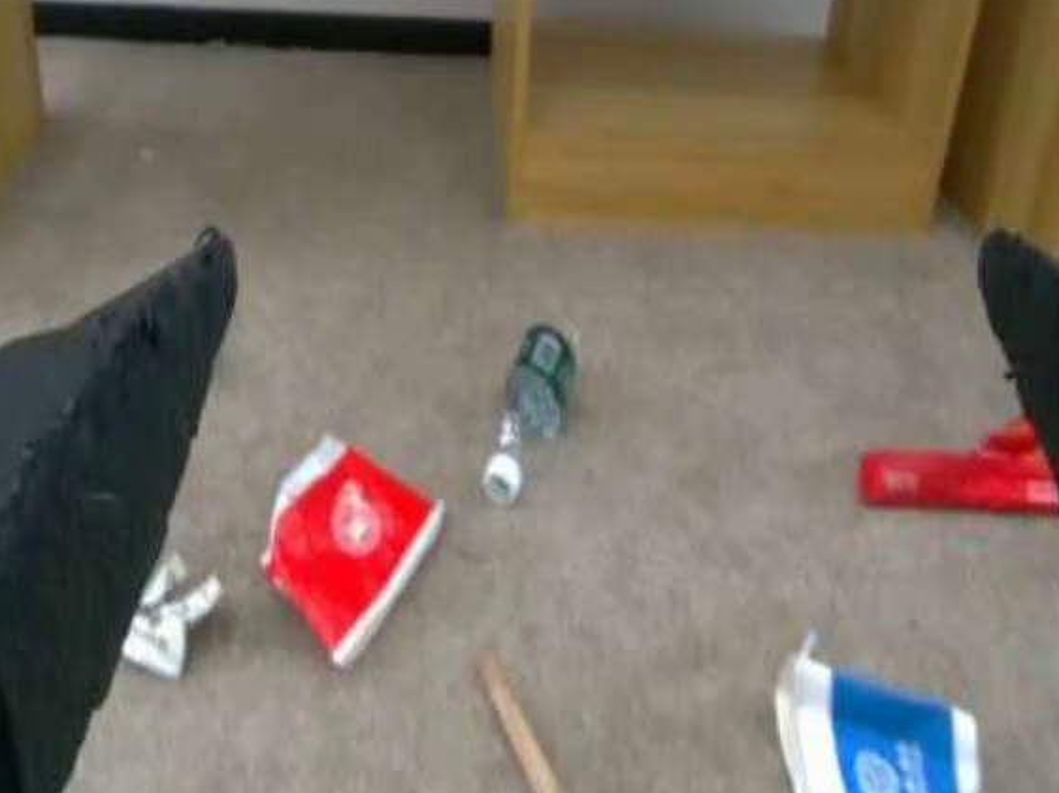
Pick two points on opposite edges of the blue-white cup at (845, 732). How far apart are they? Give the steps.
True size ≈ 12.8 cm
Endpoints: (777, 741), (973, 716)
Size in pixels = √((973 − 777)² + (741 − 716)²) = 198 px
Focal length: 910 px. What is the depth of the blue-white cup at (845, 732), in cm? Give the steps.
Distance from the camera = focal length × true size / size in pixels = 910 × 12.8 / 198 = 58.8 cm
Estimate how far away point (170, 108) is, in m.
1.30
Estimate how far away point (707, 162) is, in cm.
115.7
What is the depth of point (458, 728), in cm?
62.6
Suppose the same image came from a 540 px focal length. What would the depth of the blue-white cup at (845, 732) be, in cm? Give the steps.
Distance from the camera = focal length × true size / size in pixels = 540 × 12.8 / 198 = 34.9 cm
